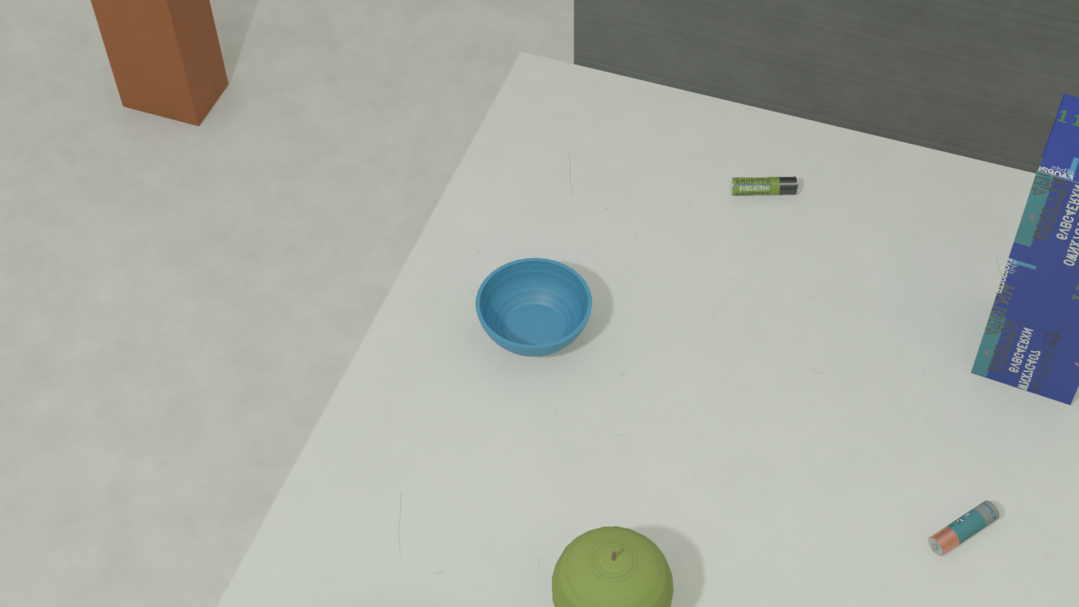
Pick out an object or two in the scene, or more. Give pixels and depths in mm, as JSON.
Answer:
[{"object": "battery", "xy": [764, 186], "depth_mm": 1230}]

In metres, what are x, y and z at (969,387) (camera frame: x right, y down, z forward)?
(0.304, 0.060, 1.121)

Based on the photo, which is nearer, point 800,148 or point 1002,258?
point 1002,258

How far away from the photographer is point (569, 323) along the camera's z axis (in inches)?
45.46

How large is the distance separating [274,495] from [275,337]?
0.828 feet

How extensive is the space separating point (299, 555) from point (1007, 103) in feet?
2.54

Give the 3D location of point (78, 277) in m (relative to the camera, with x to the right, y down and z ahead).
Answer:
(-0.645, -0.036, 2.222)

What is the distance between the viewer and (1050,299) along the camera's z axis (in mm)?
1042

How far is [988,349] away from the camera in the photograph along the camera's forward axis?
110.2 centimetres

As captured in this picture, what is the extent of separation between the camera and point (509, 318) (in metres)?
1.16

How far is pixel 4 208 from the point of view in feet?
7.57

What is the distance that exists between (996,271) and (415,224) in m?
1.21

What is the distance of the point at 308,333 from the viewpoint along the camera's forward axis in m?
2.15

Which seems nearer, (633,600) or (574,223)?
(633,600)

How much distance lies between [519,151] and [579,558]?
1.372 ft

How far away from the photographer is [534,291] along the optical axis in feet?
3.84

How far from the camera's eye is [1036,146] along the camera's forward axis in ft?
4.75

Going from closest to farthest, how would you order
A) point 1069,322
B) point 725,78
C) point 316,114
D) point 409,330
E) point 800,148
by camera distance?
1. point 1069,322
2. point 409,330
3. point 800,148
4. point 725,78
5. point 316,114
